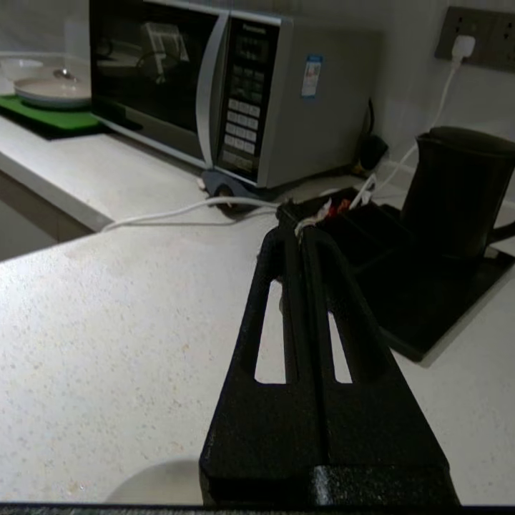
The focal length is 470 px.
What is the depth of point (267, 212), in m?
0.779
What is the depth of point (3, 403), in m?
0.376
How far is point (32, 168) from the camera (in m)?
0.811
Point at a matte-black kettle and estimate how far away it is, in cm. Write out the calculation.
Pixel: (468, 159)
Edge pixels: (460, 259), (487, 135)
Apparent size = sqrt((487 - 460)**2 + (259 - 135)**2) = 127 px
True size ~ 17.5 cm
Depth = focal length * true size / apparent size = 470 * 17.5 / 127 = 64.8 cm
